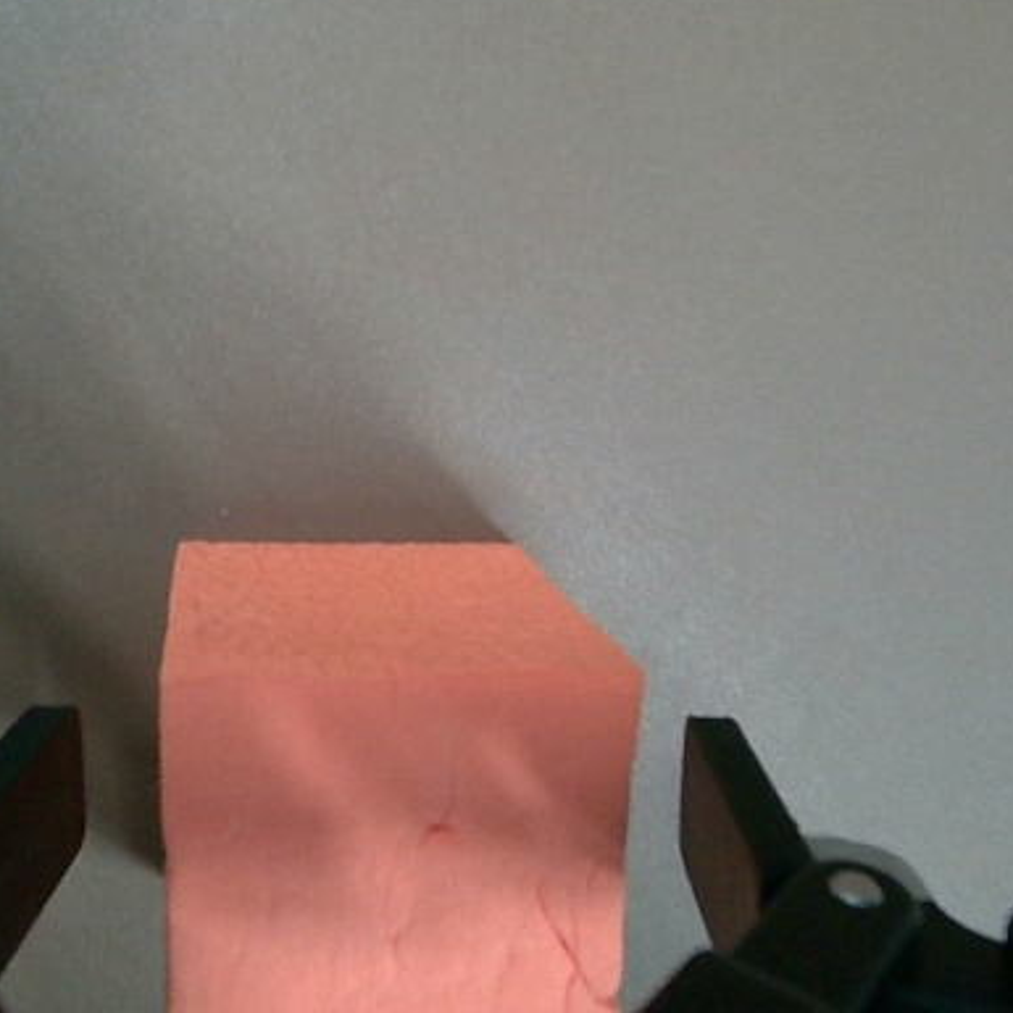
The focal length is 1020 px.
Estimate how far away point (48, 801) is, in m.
0.139
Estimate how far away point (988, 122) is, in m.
0.192
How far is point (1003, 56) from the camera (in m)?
0.191
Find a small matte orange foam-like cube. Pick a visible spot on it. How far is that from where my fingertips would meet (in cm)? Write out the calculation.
Where the fingertips would meet: pixel (383, 778), depth ~ 16.4 cm
Small matte orange foam-like cube: pixel (401, 724), depth ~ 11.8 cm
Forward = object depth - fingertip depth = 11.8 - 16.4 = -4.6 cm
Right of the fingertips ~ 0.5 cm
Down from the fingertips ~ -2.4 cm
Straight-line distance = sqrt(forward**2 + right**2 + down**2) = sqrt((-4.6)**2 + 0.5**2 + (-2.4)**2) = 5.2 cm
